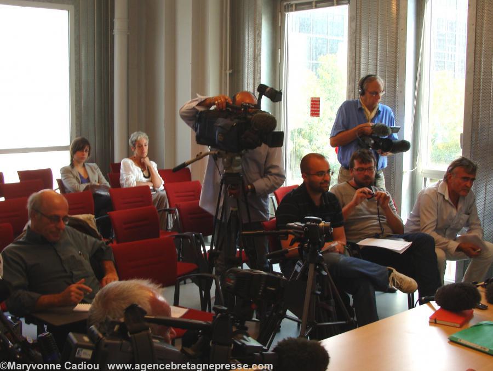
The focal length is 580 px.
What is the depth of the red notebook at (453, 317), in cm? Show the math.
Opposite edges: (429, 316), (471, 319)
True size ≈ 16.8 cm
Apparent size = sqrt((471 - 429)^2 + (319 - 316)^2) = 42 px
Depth = focal length * true size / apparent size = 580 * 16.8 / 42 = 232.0 cm
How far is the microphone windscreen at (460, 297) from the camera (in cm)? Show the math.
Opposite edges: (434, 300), (480, 294)
True size ≈ 19.0 cm
Apparent size = sqrt((480 - 434)^2 + (300 - 294)^2) = 46 px
Depth = focal length * true size / apparent size = 580 * 19.0 / 46 = 239.6 cm
